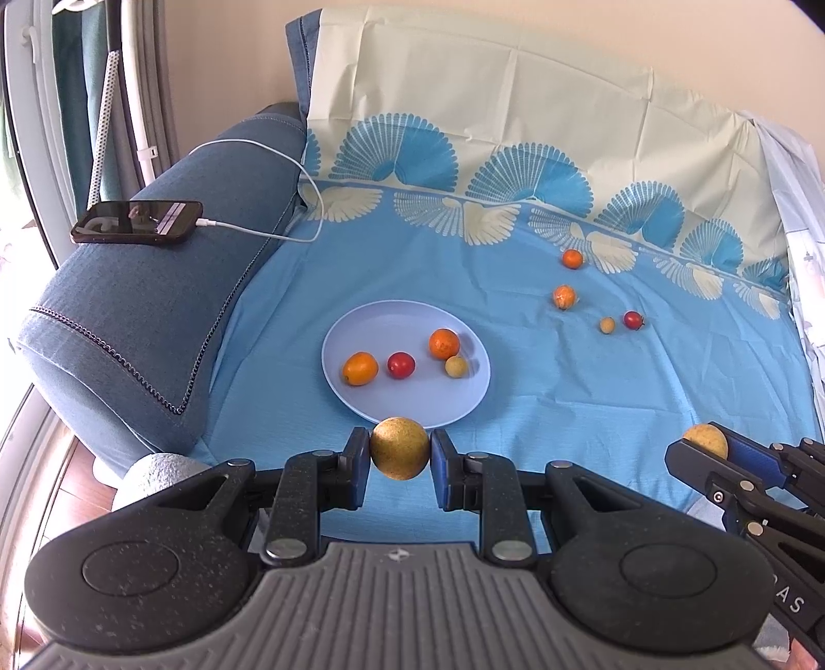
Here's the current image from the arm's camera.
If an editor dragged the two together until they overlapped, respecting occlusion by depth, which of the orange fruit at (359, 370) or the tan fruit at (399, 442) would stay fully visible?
the tan fruit

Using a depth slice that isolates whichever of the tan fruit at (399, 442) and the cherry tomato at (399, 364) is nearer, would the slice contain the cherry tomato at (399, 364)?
no

